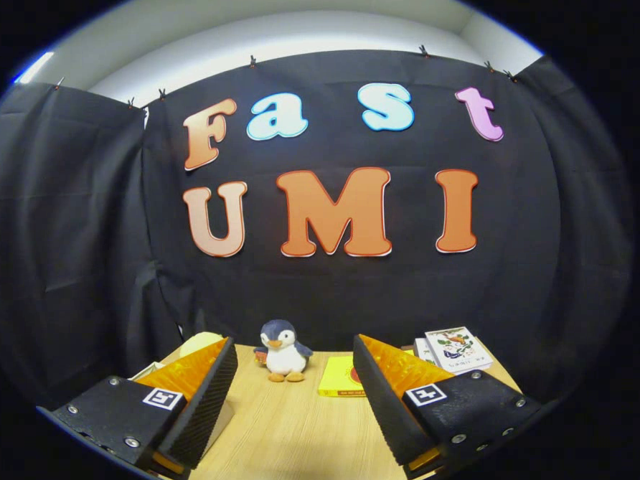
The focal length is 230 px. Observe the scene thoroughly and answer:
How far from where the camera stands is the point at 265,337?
58.7cm

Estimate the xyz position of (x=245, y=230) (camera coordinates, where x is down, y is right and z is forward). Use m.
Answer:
(-0.041, -0.280, 0.852)

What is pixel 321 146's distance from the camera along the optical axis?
0.763 m

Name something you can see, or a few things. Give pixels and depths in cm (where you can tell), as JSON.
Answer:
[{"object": "wooden table", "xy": [289, 435]}, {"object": "plush penguin", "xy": [282, 351], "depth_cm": 59.2}, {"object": "storage box", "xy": [204, 340]}]

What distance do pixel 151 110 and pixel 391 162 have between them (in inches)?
55.42

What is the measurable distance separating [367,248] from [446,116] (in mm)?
642

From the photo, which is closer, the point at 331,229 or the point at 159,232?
the point at 331,229

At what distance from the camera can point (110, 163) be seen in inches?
30.41

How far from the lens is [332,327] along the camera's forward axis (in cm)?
81.1

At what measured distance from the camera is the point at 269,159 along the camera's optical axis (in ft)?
2.652

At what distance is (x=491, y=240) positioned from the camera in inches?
26.35

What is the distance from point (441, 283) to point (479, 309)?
8.66 inches

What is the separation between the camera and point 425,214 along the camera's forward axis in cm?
71.4

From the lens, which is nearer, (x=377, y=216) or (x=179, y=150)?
(x=377, y=216)

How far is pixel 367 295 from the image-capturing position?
2.541ft

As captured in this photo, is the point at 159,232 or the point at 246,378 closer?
the point at 246,378

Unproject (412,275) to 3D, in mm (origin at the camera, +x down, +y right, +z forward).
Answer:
(135, 313, 739)

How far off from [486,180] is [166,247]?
139.5 cm
